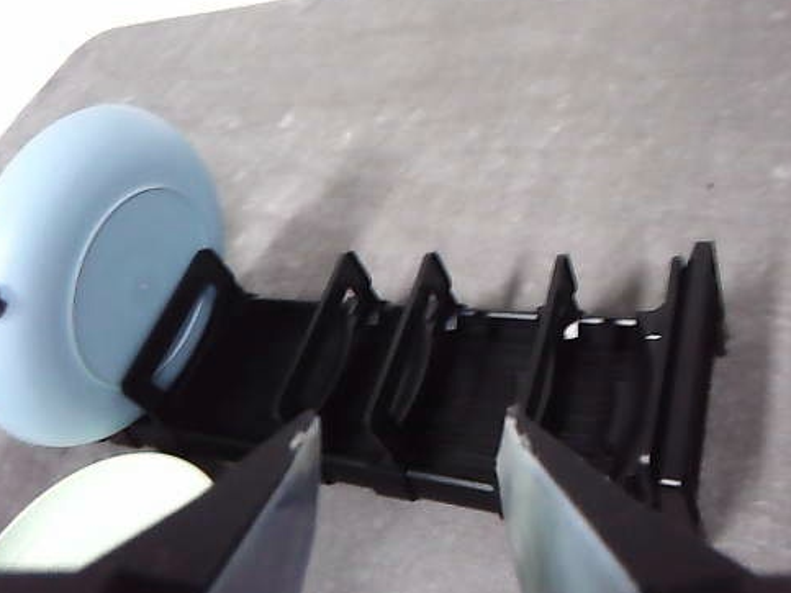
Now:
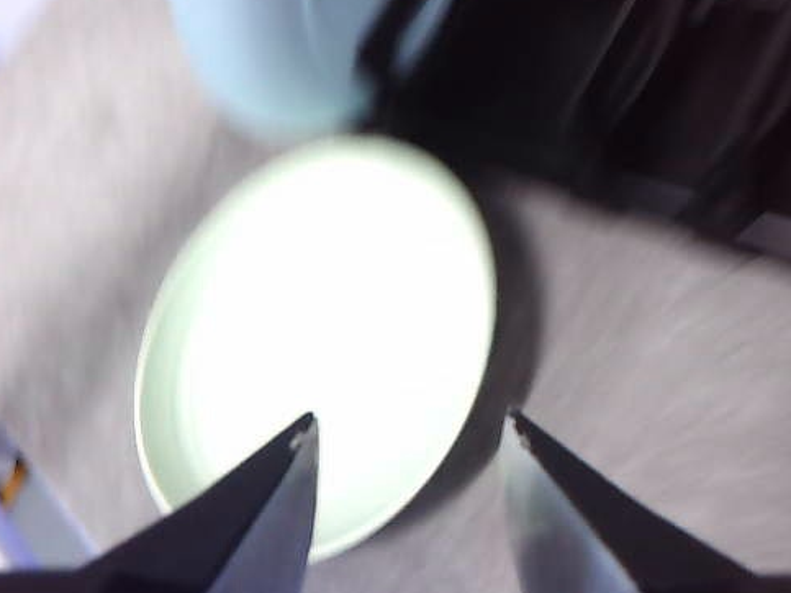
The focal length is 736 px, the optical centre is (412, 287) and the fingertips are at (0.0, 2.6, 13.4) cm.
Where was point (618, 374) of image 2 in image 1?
out of view
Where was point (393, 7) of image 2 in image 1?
[151, 349]
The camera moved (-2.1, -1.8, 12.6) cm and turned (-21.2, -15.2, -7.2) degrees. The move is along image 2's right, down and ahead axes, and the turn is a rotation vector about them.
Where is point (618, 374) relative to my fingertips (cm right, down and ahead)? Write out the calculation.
Same point in image 1: out of view, so can't triangulate
Depth by eye ~ 27.9 cm
Right of the camera = (x - centre x) * depth / focal length = (618 - 412) * 27.9 / 736 = 7.8 cm
Down from the camera = (y - centre y) * depth / focal length = (374 - 287) * 27.9 / 736 = 3.3 cm
From the fingertips = (right, down, depth) - fingertips = (7.8, 3.3, 27.9) - (0.0, 2.6, 13.4) = (7.8, 0.7, 14.5) cm
Between the fingers? no
